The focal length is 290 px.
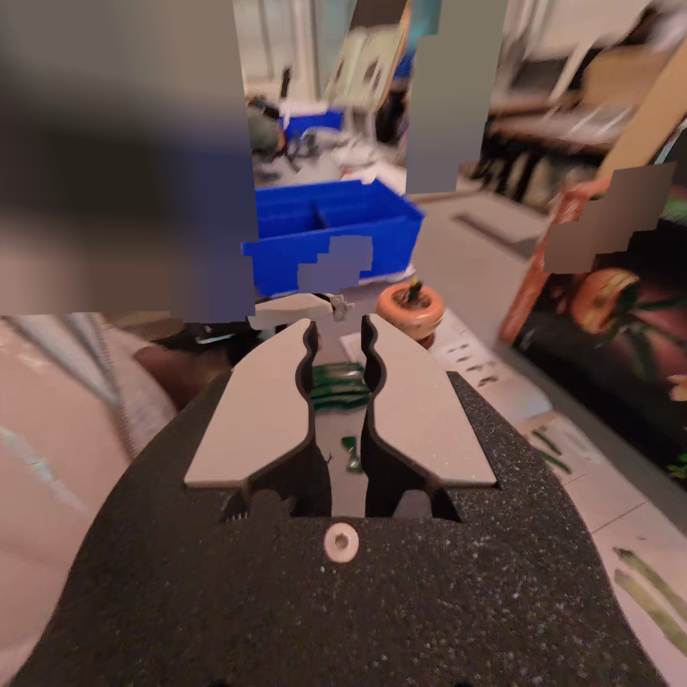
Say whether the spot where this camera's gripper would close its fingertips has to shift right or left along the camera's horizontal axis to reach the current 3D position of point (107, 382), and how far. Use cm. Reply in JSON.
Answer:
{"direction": "left", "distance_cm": 16.7}

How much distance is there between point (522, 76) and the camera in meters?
2.48

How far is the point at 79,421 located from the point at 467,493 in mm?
229

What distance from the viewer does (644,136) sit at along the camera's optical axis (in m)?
0.31

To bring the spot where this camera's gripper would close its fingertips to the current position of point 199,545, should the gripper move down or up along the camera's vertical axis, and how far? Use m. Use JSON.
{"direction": "down", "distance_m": 0.045}

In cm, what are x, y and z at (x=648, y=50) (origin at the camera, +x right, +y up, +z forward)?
(133.8, 128.3, 126.4)

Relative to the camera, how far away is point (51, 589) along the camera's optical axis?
0.14 m

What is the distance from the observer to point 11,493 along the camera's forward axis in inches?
5.33

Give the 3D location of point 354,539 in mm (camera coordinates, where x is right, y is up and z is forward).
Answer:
(2, -34, 51)

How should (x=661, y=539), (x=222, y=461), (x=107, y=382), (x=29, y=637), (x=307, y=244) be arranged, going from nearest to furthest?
(x=222, y=461) → (x=29, y=637) → (x=107, y=382) → (x=661, y=539) → (x=307, y=244)

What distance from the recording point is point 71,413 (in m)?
0.18

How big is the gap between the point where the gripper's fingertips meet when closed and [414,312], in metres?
0.20

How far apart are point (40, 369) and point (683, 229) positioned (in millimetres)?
444

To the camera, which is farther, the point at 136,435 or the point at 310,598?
the point at 136,435

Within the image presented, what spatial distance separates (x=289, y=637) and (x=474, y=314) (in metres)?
0.46

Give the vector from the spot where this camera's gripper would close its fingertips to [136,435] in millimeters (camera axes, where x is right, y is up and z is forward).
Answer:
(-147, -77, 63)

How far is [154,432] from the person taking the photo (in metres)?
0.22

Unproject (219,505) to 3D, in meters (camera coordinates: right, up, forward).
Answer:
(-0.025, -0.033, 0.058)

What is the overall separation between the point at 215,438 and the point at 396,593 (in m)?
0.05

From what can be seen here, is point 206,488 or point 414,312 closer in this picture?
point 206,488

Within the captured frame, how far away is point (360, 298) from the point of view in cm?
47.1

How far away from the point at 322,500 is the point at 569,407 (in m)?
0.28

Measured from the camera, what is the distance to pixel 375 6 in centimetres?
90.3

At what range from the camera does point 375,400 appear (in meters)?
0.08

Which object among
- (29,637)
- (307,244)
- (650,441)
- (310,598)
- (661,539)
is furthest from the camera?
(307,244)

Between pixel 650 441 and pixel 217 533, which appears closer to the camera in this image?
pixel 217 533

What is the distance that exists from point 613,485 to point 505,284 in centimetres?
32.7
